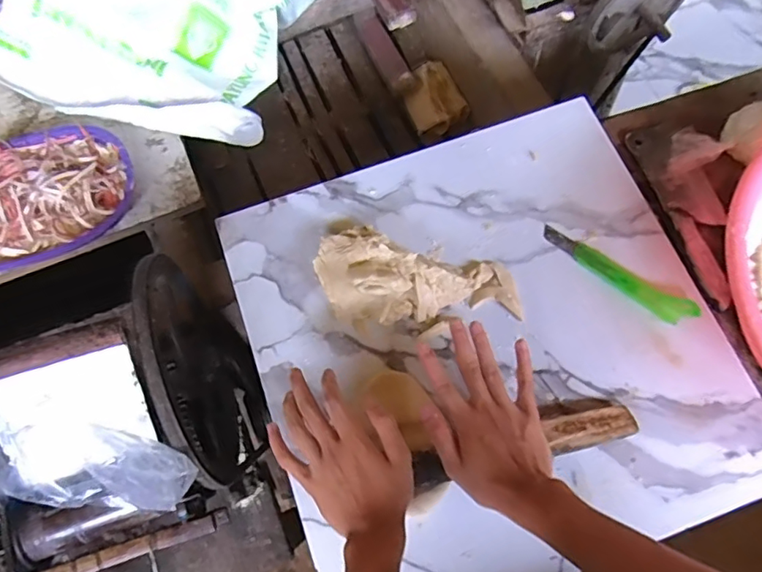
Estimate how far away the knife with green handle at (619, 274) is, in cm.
61.3
